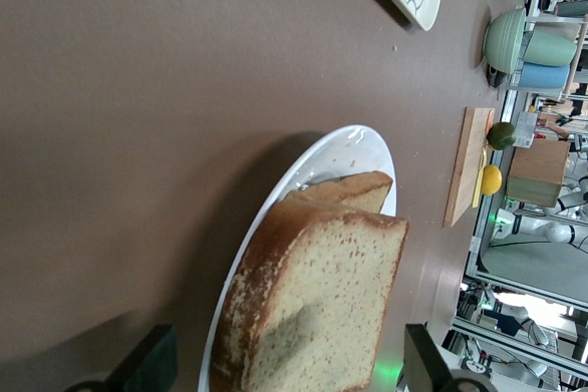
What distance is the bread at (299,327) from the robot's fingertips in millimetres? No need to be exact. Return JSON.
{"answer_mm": 9}
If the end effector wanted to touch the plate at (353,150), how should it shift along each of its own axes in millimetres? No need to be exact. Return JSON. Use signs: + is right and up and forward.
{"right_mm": 34, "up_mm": 77, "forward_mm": 88}
